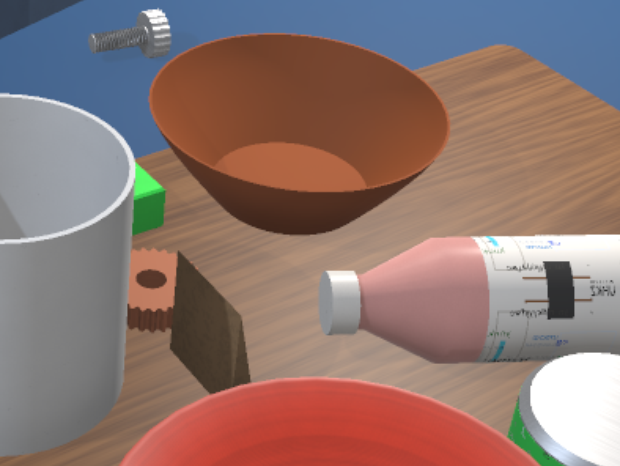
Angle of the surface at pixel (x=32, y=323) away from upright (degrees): 0 degrees
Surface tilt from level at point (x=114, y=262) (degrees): 90 degrees
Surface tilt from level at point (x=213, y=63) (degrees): 58 degrees
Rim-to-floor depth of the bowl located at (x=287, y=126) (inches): 2.0 inches
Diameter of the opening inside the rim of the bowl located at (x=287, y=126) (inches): 6.2 inches
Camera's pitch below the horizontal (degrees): 35 degrees
